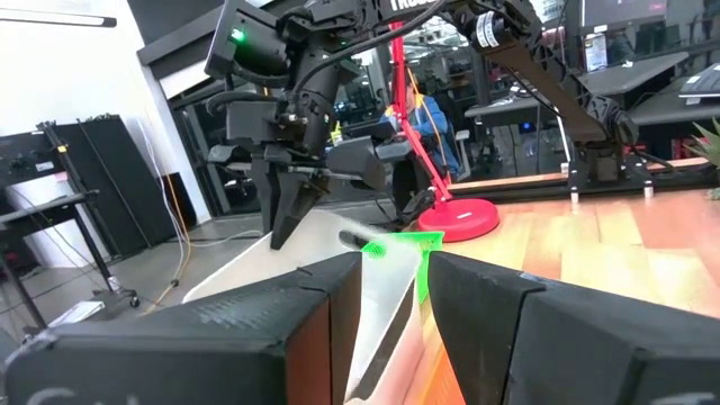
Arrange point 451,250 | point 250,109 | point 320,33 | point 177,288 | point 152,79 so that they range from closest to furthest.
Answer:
point 250,109
point 320,33
point 451,250
point 177,288
point 152,79

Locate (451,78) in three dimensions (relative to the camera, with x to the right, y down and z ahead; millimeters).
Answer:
(737, -1069, 3032)

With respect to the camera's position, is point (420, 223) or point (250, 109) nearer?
point (250, 109)

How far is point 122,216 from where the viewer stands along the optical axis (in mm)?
3936

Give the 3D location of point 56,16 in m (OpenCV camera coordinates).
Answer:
(-2.793, -1.731, 3.289)

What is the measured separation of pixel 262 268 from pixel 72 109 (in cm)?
443.0

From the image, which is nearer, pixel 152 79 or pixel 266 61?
pixel 266 61

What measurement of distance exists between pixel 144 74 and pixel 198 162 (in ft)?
3.67

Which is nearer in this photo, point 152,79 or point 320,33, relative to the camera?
point 320,33

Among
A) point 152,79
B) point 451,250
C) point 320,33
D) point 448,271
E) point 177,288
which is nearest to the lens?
point 448,271

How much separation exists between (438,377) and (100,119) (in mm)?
4574

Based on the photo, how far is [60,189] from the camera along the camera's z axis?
282.0 centimetres

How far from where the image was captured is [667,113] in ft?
2.70

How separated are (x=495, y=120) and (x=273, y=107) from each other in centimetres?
100.2

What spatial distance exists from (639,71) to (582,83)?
0.84m

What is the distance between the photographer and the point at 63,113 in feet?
11.68

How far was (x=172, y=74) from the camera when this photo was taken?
4.16 m

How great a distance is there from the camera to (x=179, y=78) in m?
4.15

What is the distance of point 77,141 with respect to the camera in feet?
11.84

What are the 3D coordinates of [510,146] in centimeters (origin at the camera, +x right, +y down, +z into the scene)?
(130.6, -52.9, 323.0)

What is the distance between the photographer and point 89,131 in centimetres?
370.6

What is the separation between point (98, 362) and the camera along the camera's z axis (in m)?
0.04

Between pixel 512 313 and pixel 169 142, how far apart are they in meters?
4.88
